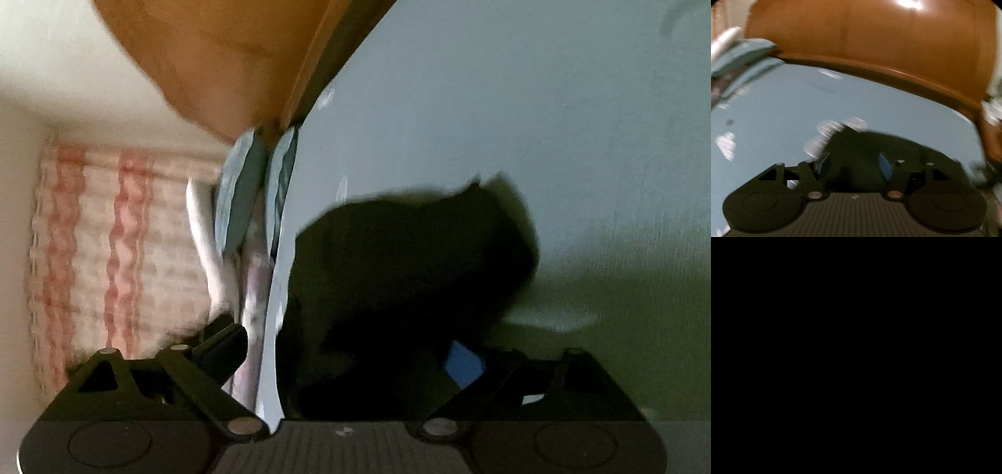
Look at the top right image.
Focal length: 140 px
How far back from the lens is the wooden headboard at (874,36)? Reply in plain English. The distance between the lens and the wooden headboard at (874,36) is 0.401 m.
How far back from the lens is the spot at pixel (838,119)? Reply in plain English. The distance between the lens and the spot at pixel (838,119) is 0.269 m.
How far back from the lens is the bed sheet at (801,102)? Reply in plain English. The distance between the lens and the bed sheet at (801,102) is 0.295 m.
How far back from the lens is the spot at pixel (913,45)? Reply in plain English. The distance between the lens and the spot at pixel (913,45) is 0.370 m.
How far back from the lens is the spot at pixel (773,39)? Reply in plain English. The distance between the lens and the spot at pixel (773,39) is 0.529 m.
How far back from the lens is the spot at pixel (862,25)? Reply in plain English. The distance between the lens and the spot at pixel (862,25) is 0.389 m.
